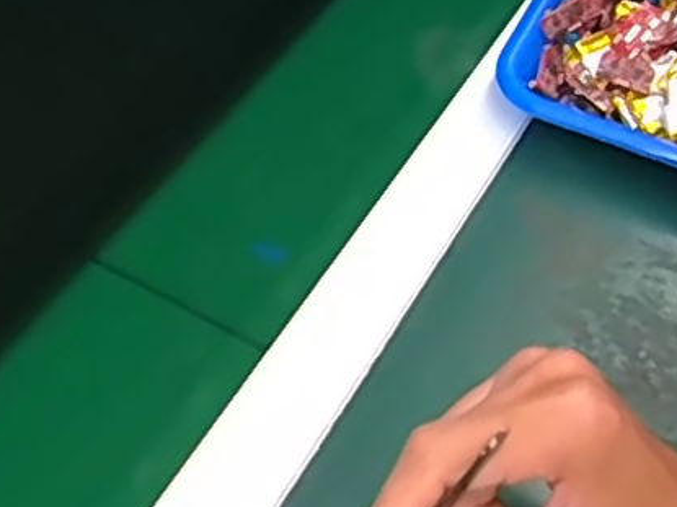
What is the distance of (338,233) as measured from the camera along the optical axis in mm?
491

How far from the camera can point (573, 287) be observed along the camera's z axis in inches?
18.26

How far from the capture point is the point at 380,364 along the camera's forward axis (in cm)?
44.6

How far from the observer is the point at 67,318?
48.1 centimetres

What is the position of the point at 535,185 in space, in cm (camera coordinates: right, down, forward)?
(9.6, -3.3, 49.1)

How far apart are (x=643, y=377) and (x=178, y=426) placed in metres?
0.197

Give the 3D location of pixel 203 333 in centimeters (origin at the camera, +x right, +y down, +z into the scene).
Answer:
(-5.7, 3.4, 46.8)

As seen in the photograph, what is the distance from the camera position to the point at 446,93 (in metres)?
0.536

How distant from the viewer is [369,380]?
17.42 inches

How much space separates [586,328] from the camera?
452 mm

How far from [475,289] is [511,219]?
44 millimetres

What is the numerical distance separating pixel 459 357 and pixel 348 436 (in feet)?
0.188

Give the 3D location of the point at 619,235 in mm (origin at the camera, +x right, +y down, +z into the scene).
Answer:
(135, -8, 480)

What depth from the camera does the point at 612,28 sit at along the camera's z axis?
510 mm

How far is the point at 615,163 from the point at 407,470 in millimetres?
234

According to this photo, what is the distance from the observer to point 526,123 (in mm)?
492

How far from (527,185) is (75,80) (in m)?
0.762
